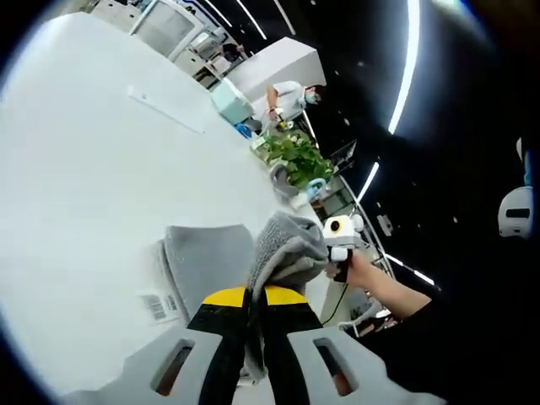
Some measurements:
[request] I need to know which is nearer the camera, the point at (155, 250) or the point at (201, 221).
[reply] point at (155, 250)
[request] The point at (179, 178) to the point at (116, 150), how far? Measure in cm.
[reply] 11.1
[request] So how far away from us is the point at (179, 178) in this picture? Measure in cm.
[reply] 25.3
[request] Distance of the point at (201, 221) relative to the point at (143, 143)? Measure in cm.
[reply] 15.0
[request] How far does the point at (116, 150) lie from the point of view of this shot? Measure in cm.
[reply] 15.9
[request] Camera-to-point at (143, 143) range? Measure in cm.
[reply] 21.4
